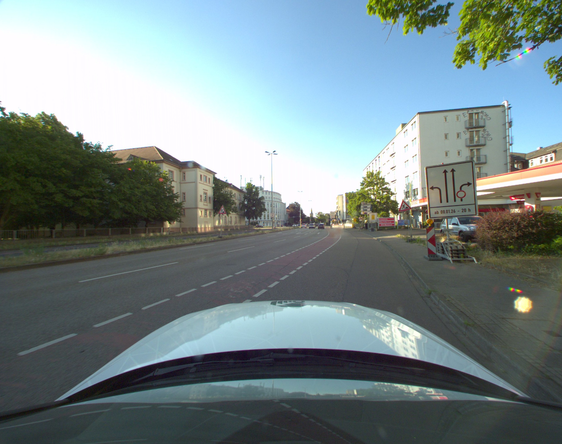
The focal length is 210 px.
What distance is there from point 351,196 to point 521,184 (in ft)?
125

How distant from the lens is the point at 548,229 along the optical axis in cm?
720

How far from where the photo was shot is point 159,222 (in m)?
36.7

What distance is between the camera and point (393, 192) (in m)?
44.9

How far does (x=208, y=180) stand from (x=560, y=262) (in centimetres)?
4609

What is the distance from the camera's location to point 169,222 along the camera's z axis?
3605 cm

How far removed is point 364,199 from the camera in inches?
1666

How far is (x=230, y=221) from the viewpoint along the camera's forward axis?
6390 centimetres

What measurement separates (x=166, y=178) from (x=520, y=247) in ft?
118

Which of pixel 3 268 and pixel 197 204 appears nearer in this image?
pixel 3 268

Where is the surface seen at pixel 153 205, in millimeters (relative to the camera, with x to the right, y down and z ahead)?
(-18586, -2188, 29760)

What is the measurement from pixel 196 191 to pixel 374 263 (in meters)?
38.8

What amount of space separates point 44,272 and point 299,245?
1162 centimetres

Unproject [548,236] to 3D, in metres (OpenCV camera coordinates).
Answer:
(9.07, 0.54, 7.23)

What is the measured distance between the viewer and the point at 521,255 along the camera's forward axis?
6537 millimetres

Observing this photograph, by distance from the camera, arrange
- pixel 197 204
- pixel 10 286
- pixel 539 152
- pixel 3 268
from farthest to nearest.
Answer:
pixel 539 152, pixel 197 204, pixel 3 268, pixel 10 286

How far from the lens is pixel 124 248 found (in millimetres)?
10478

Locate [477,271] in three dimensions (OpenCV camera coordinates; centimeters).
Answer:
(523, 135, 569)

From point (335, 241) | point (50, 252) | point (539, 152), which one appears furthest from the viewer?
point (539, 152)

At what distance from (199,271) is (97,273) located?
3.02 meters

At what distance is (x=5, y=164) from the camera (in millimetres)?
16768

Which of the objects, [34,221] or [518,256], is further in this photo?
[34,221]

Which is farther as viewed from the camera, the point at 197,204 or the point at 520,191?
the point at 197,204
